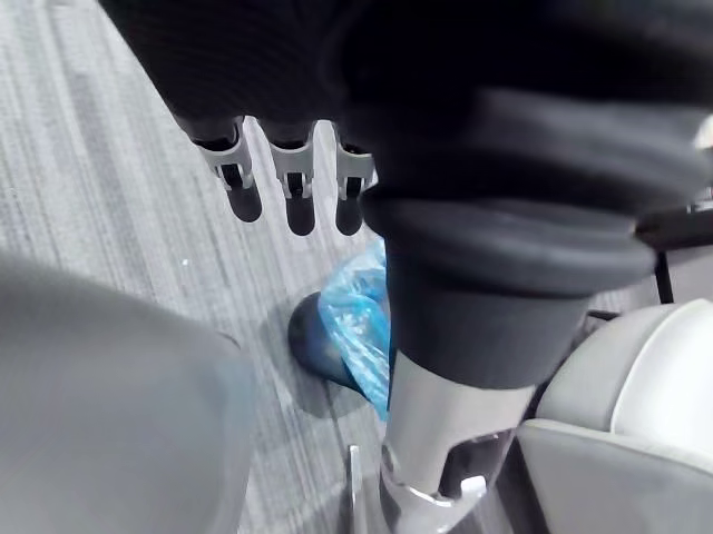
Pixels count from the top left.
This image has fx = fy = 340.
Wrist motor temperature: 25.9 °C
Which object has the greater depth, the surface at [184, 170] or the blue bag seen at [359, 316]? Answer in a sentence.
Checking the surface at [184, 170] against the blue bag seen at [359, 316], the farther from the camera turns out to be the surface at [184, 170].
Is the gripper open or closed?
The gripper looks open, with nothing held between its fingers.
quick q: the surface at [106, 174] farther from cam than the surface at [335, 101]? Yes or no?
Yes
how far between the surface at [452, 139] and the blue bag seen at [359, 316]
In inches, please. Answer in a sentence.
The real-world distance between the surface at [452, 139] and the blue bag seen at [359, 316] is approximately 13.3 in.
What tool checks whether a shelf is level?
A spirit level
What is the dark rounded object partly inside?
A thin blue plastic bag
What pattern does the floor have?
Grey and white streaks
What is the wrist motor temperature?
25.9 °C
